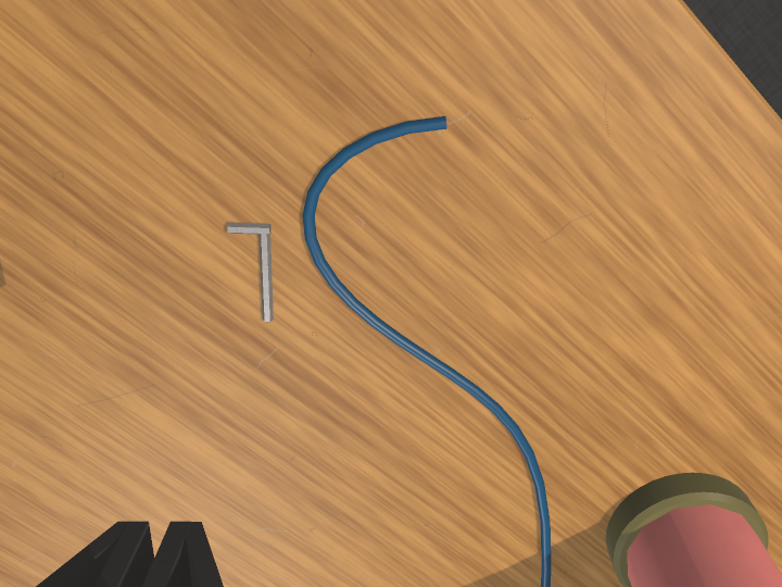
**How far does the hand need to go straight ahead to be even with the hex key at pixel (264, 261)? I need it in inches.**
10.6

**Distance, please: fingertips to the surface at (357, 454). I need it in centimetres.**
33.5

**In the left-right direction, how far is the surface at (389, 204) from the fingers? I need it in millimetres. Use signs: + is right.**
30

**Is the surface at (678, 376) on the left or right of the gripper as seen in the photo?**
right

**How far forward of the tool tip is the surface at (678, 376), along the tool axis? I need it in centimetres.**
27.2

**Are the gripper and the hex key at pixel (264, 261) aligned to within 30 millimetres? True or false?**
false

